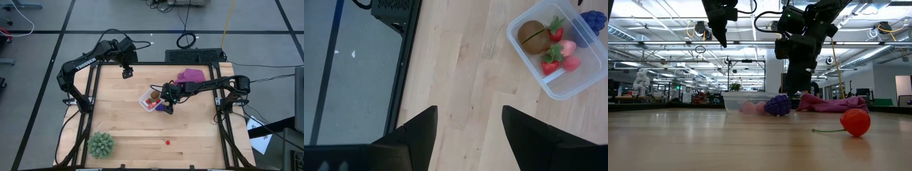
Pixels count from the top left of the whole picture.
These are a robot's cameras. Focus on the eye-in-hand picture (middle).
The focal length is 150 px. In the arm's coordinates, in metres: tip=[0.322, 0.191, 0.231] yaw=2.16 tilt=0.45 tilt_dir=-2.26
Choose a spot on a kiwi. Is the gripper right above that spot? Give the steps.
Kiwi: at (531, 37)
Spot straight below the gripper: (477, 103)
Error right in the image: about 0.104 m
Error up in the image: about 0.124 m
Image right, in the arm's axes = (cos(yaw), sin(yaw)) = (cos(2.16), sin(2.16)) = (-0.556, 0.831)
Image up, in the arm's axes = (-sin(yaw), cos(yaw)) = (-0.831, -0.556)
Move = error right * image right + error up * image up = 0.104 * (-0.556, 0.831) + 0.124 * (-0.831, -0.556) = (-0.161, 0.017) m
Target = tip + move = (0.322, 0.191) + (-0.161, 0.017) = (0.161, 0.208) m
Distance to move = sqrt((-0.161)^2 + 0.017^2) = 0.162 m
Lined up (within 0.02 m)? 0.162 >= 0.02, so no
